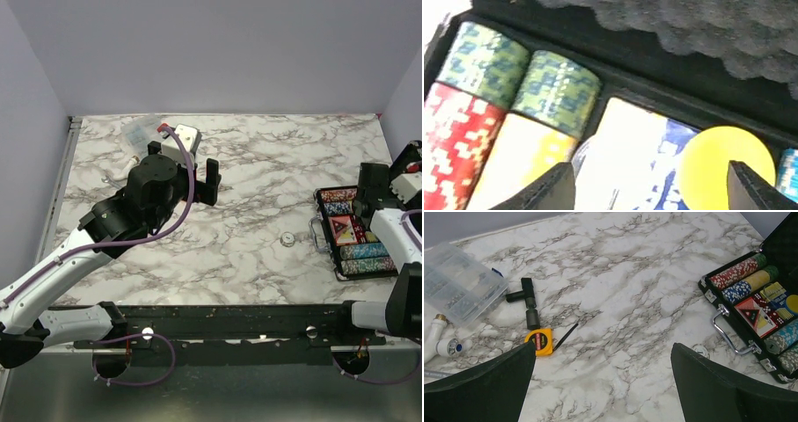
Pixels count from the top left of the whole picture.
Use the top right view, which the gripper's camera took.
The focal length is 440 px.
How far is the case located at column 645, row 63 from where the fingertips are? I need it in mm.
Roughly 92 millimeters
